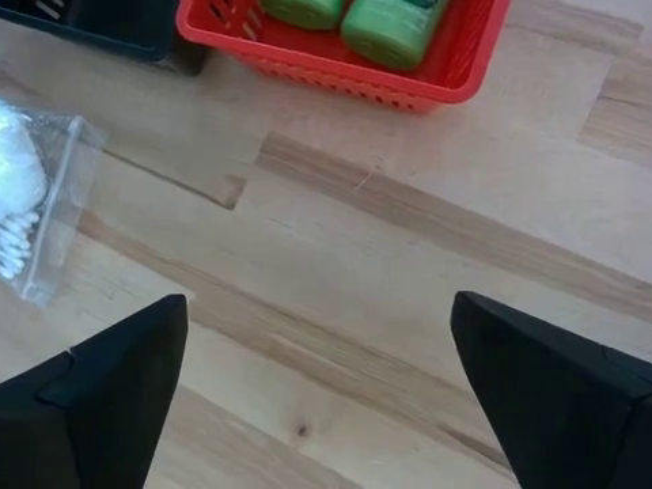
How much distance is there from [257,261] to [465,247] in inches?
3.72

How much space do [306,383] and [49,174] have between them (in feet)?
0.551

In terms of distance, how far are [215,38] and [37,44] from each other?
148 mm

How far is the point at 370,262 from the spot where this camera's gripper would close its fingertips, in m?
0.098

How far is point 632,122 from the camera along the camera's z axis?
0.646 ft

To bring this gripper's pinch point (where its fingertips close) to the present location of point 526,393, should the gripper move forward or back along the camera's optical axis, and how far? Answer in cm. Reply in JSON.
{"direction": "back", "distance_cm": 2.5}

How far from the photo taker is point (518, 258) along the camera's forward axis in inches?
7.81

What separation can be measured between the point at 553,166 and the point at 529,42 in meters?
0.057

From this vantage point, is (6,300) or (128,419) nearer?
(128,419)

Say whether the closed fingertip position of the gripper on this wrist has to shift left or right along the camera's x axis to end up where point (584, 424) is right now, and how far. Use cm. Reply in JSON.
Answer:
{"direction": "right", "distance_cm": 3.9}

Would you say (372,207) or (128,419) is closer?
(128,419)

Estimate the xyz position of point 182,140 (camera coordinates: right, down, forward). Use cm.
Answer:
(-7.3, -5.3, 22.0)

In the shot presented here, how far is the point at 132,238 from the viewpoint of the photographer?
8.65 inches

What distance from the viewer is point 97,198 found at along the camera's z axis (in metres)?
0.224

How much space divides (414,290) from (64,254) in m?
0.179

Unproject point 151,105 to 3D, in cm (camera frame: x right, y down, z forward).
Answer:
(-9.1, -7.2, 22.4)

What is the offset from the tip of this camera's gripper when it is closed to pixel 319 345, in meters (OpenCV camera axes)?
(-0.004, 0.028, 0.096)

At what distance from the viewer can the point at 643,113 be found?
0.645 ft

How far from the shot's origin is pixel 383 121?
0.209 meters

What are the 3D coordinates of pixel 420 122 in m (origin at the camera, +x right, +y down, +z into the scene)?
(0.043, -0.055, 0.207)

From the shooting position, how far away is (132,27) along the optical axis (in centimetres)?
22.6

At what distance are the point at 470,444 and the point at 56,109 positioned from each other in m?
0.266

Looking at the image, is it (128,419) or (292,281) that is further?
(292,281)

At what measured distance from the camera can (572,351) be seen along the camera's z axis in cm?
7.8

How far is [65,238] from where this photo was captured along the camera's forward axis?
22.2cm
